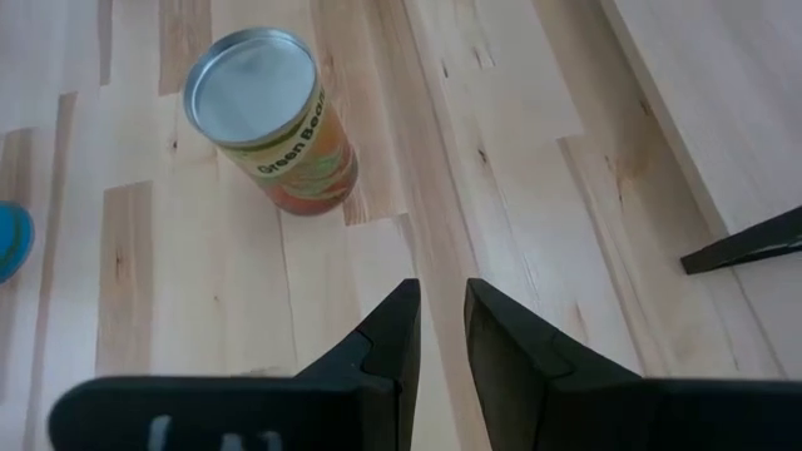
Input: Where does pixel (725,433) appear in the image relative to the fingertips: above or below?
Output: Below
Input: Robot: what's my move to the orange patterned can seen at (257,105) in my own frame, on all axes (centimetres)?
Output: 8.1 centimeters left, 4.3 centimeters up and 10.5 centimeters forward
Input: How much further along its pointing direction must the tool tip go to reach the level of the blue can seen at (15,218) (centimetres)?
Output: Approx. 17.5 centimeters
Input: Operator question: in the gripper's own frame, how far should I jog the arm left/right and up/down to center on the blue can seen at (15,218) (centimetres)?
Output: 28.9 centimeters left and 3.8 centimeters down
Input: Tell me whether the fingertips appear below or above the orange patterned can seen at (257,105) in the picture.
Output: Below
